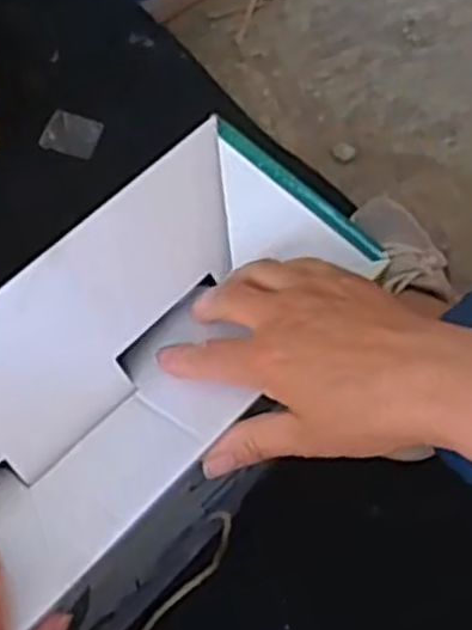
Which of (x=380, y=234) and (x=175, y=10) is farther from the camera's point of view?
(x=175, y=10)

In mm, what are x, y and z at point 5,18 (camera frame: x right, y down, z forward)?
(-241, -310, 867)

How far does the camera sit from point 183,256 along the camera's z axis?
48.6 cm

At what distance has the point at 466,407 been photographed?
356mm

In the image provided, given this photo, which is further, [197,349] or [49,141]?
[49,141]

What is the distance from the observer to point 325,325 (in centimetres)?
39.3

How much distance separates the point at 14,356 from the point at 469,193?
0.607 metres

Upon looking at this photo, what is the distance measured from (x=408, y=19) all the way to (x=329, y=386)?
76.1 cm

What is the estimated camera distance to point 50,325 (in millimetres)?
455

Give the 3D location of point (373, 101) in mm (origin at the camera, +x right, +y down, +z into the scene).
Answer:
(153, -238, 951)

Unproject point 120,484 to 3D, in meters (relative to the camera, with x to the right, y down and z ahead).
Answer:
(-0.056, 0.080, 0.422)

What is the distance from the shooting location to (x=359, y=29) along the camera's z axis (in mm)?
1002

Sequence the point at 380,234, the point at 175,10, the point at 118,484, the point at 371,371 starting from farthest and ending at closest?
the point at 175,10 > the point at 380,234 > the point at 118,484 > the point at 371,371

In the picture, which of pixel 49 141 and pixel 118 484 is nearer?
pixel 118 484

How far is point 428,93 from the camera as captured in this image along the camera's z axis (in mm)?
968

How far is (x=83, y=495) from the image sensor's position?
42.7 cm

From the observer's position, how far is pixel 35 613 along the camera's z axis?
385 millimetres

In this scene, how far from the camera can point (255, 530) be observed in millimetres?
743

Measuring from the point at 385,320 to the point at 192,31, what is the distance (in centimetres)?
68.3

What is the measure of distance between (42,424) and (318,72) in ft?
2.147

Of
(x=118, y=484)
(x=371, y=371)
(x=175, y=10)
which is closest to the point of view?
(x=371, y=371)

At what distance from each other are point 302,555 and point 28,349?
1.232ft

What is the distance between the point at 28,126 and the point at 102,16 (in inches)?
5.63
